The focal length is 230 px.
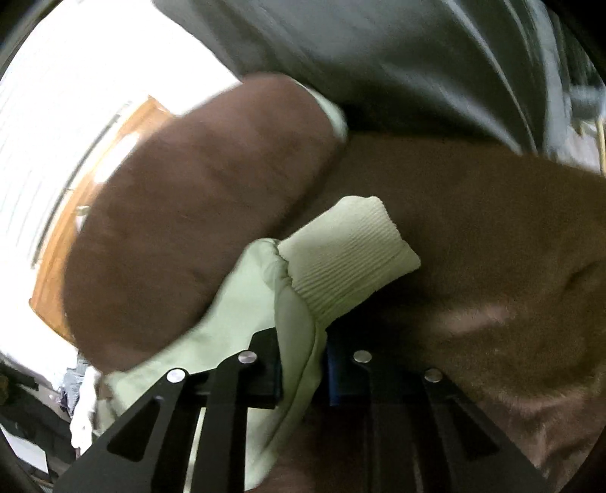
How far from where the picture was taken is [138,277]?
0.547ft

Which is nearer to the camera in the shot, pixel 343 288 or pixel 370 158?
pixel 343 288

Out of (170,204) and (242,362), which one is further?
(170,204)

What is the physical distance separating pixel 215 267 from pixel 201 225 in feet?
0.133

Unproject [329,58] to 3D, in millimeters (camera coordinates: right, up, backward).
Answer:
(23, 160, -143)

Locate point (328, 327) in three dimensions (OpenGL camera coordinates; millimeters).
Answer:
(12, -34, -100)

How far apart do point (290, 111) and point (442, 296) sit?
19.9cm

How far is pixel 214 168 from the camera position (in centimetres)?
17.9

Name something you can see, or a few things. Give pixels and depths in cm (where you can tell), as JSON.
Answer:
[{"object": "brown sofa", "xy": [492, 235], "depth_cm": 12.1}, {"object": "cuff", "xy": [349, 250]}, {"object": "green sleeve", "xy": [299, 334], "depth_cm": 9.0}]

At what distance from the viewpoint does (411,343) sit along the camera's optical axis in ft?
0.388

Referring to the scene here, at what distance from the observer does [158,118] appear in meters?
0.850

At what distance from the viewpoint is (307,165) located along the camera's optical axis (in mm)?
212

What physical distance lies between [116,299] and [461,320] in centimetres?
27.2

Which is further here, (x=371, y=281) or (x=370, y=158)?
(x=370, y=158)

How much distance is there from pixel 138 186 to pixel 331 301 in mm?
200

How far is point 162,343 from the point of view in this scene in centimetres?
17.3

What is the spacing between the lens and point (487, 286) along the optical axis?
0.109 metres

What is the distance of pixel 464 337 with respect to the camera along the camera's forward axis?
102 mm
